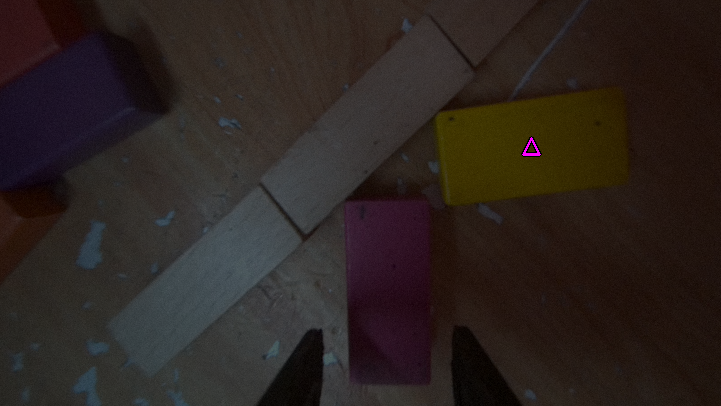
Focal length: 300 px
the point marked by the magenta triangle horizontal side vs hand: Right
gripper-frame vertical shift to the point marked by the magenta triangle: 2.0 inches up
